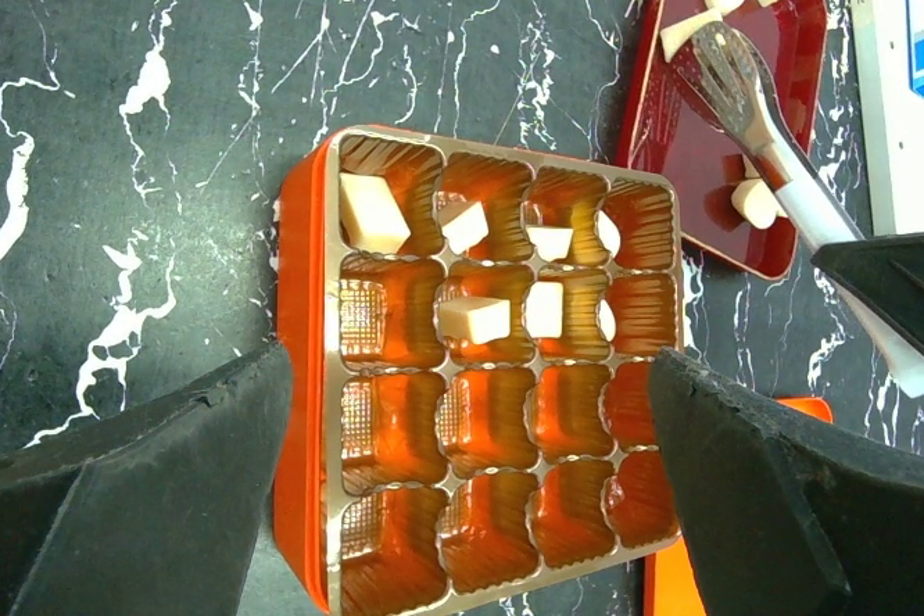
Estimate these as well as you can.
To put the orange compartmented box at pixel (450, 480) where the dark red tray at pixel (673, 147) is, should it go right or left in the photo?
=> right
From the camera's point of view, does the dark red tray at pixel (673, 147) need to move closer or farther to get to the orange compartmented box at pixel (450, 480)?
=> closer
Picture-wise, does getting the dark red tray at pixel (673, 147) to the orange compartmented box at pixel (450, 480) require moving it down or up?
=> down
